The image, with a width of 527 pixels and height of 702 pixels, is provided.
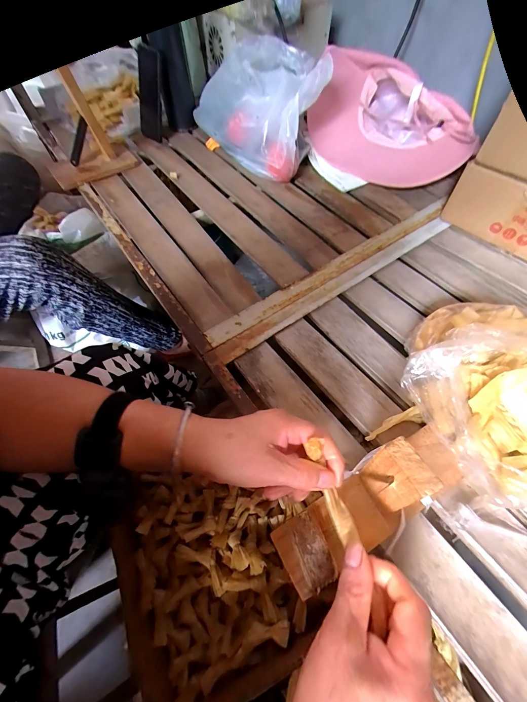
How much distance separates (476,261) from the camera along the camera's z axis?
0.512 metres

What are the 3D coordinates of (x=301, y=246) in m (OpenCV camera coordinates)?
(0.073, -0.198, 0.542)

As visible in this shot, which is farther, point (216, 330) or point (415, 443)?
point (216, 330)

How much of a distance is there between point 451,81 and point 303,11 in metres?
0.475

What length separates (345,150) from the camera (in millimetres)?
668

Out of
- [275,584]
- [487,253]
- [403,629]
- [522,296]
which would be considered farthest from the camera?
[487,253]

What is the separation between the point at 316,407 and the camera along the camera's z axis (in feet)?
1.204

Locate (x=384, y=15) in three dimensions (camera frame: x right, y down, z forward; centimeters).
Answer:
(37.3, -103.4, 88.1)

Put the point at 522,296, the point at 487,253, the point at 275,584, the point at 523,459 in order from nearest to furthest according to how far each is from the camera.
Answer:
1. the point at 523,459
2. the point at 275,584
3. the point at 522,296
4. the point at 487,253

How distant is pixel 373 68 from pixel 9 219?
95.3cm

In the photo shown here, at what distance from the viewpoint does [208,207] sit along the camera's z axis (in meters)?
0.611

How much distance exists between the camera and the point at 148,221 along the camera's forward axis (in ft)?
1.821

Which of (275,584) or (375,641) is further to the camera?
(275,584)

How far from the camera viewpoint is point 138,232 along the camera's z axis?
0.553 metres

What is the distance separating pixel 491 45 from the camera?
1.957ft

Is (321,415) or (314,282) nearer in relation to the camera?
(321,415)

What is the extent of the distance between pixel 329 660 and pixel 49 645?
350 mm

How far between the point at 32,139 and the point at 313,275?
3.303 feet

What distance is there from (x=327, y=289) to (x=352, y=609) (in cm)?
40.3

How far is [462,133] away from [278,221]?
470 millimetres

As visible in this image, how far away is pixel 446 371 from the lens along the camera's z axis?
287mm

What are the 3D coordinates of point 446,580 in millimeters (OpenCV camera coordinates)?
(173, 218, 271)

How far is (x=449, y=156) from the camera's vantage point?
634 mm
